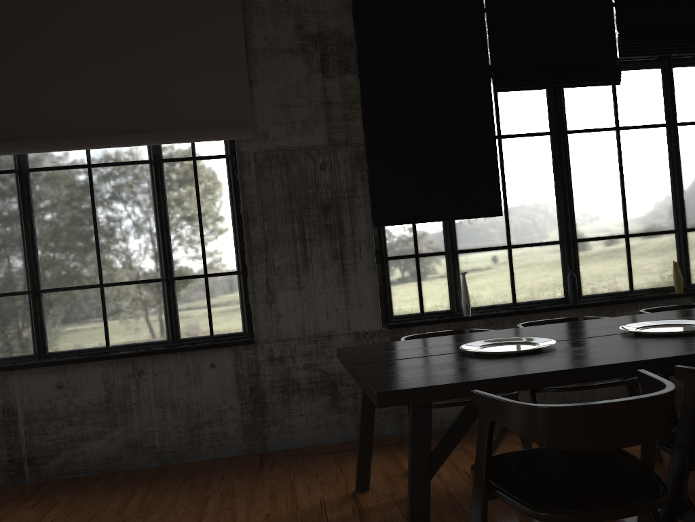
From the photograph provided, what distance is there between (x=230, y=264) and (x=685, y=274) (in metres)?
4.36

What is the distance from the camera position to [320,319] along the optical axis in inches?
211

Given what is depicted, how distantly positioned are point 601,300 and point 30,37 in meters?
5.58

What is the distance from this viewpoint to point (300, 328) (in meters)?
5.33

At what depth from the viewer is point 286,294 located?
5.31 meters

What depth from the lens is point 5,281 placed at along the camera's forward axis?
16.8 feet

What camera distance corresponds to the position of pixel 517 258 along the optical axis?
18.6 feet

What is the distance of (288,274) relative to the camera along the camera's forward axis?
5314mm

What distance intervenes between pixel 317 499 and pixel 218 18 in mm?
4003

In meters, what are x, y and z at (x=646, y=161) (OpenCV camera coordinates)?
(2.90, -1.15, 5.83)

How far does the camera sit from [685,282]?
587 cm

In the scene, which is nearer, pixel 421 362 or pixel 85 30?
pixel 421 362

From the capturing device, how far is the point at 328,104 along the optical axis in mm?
5348

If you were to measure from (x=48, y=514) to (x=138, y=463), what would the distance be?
95 centimetres

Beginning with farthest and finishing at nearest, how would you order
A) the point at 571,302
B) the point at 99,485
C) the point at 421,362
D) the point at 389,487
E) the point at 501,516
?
the point at 571,302
the point at 99,485
the point at 389,487
the point at 501,516
the point at 421,362

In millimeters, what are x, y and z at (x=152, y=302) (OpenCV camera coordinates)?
(-1709, 190, 5269)

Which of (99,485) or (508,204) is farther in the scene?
(508,204)

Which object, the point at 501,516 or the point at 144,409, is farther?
the point at 144,409

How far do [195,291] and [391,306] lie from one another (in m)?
1.77

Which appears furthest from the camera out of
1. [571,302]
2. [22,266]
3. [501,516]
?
[571,302]

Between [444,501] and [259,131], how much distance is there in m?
3.37

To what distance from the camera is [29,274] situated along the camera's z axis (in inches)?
201

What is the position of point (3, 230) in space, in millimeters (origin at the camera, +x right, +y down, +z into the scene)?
(-2923, -422, 5115)
